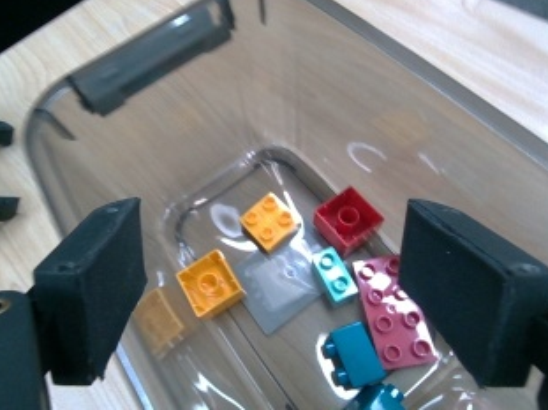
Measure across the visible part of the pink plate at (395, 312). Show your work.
Real size ≈ 6.2 cm
Edges: (375, 259), (411, 366)
Size in pixels = √((411 − 375)² + (366 − 259)²) = 113 px
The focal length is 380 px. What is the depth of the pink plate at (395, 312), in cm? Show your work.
Depth = focal length × real size / size in pixels = 380 × 6.2 / 113 = 20.8 cm
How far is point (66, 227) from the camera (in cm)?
14.8
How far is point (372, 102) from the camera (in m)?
0.199
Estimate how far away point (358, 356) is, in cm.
21.3
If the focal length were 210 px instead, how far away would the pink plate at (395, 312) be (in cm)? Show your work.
Depth = focal length × real size / size in pixels = 210 × 6.2 / 113 = 11.5 cm
